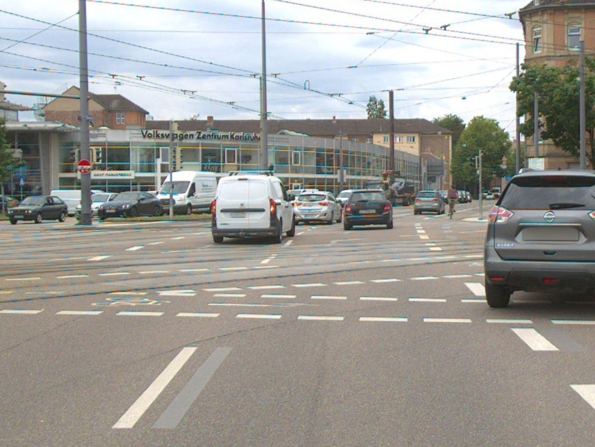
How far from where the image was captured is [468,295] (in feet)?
43.3

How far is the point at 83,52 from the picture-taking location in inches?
1699

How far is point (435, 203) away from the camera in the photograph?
61.4m

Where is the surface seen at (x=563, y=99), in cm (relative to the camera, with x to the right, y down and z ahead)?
(1831, -811, 6549)

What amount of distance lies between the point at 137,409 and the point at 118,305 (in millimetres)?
5434

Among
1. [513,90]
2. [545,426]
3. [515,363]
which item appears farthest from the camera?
[513,90]

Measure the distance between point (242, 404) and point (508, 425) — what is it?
6.10 feet

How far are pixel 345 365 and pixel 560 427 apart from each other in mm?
2447

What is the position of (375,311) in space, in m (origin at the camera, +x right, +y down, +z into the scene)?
(0.93, 1.00, 11.62)

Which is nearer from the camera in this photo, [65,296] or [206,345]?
[206,345]

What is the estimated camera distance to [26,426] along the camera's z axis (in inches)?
248

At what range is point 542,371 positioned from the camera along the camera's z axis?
7.96 metres

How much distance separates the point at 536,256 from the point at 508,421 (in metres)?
4.83

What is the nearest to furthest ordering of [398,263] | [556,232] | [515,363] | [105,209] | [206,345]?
[515,363] < [206,345] < [556,232] < [398,263] < [105,209]

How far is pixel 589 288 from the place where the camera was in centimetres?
1124

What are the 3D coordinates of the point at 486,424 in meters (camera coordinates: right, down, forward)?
(1.22, 1.24, 6.23)

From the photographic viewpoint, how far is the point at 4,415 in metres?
6.59

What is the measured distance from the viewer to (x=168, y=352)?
8913 mm

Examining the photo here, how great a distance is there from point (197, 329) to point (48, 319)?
6.09 feet

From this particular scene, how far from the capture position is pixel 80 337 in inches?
382

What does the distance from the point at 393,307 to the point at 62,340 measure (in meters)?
4.18

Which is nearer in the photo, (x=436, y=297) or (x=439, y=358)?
(x=439, y=358)

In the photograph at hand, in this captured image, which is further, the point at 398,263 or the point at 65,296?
the point at 398,263
